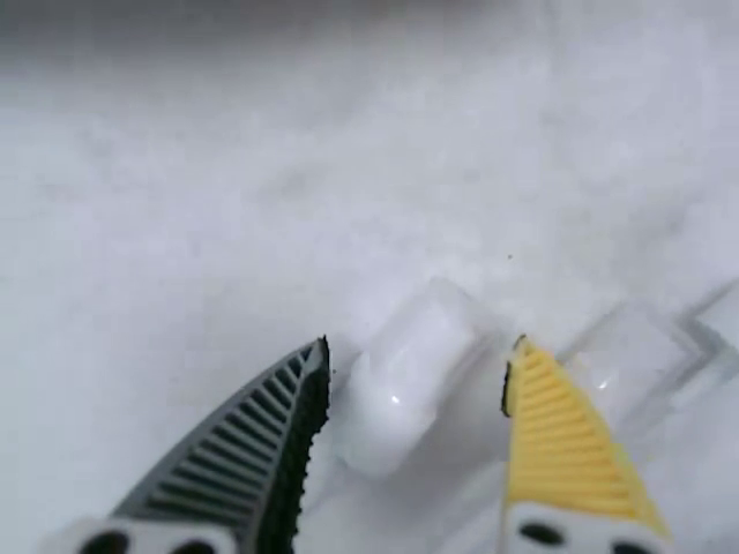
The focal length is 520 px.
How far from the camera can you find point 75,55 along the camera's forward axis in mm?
107

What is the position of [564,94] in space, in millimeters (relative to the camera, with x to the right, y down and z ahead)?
(42, -40, 113)

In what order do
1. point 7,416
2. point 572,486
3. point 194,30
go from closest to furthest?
point 572,486 < point 194,30 < point 7,416

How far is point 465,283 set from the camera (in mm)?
128

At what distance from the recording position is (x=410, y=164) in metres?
0.117

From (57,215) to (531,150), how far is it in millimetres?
108

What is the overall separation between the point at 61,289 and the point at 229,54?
6.7 centimetres

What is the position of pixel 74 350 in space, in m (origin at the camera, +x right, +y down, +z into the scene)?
(-0.073, 0.018, 0.129)

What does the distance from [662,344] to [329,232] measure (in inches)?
3.54

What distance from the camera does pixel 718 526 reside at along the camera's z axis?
15.8cm

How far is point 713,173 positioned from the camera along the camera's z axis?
0.119 m

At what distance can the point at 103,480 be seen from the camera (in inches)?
5.62

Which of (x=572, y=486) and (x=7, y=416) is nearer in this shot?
(x=572, y=486)

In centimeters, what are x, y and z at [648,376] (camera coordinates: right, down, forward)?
(7.3, 2.6, 13.7)

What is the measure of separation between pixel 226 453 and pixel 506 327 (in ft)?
0.243

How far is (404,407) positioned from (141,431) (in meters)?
0.070

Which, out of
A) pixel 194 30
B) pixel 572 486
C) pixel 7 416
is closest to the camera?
pixel 572 486

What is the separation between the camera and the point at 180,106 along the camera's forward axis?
11.1 centimetres

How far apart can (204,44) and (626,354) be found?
12.4cm

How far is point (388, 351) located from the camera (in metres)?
0.130

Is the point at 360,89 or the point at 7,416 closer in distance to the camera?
the point at 360,89

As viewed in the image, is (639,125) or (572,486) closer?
(572,486)

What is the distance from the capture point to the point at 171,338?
5.09 inches
